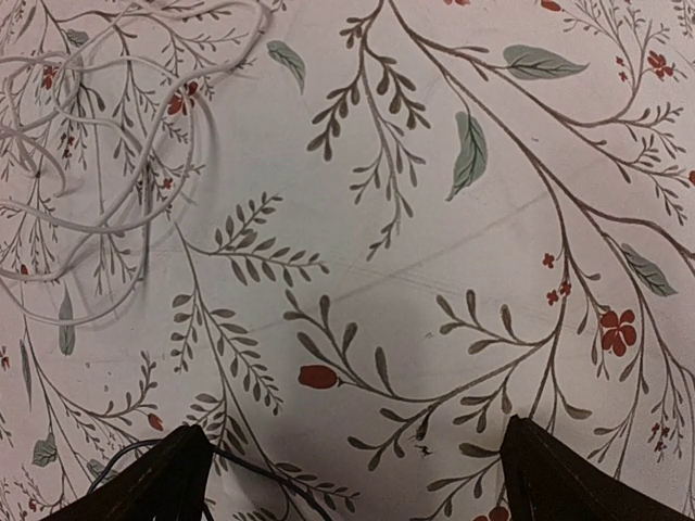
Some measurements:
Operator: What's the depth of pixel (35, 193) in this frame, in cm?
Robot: roughly 12 cm
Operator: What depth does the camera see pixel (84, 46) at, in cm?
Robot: roughly 12 cm
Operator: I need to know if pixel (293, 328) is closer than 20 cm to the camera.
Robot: yes
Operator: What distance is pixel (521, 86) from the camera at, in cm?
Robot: roughly 10 cm
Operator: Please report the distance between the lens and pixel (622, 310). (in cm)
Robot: roughly 9 cm
